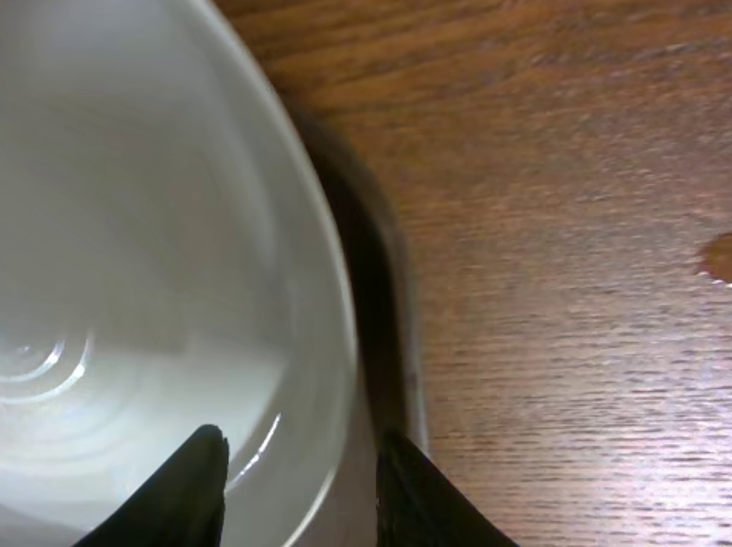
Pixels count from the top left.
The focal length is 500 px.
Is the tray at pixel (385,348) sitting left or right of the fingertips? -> right
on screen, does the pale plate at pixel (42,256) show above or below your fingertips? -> above
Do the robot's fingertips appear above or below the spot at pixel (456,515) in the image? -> above
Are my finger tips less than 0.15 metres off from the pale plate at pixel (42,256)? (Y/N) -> Y
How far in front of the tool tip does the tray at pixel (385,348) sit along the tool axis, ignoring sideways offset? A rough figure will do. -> 0.03 metres
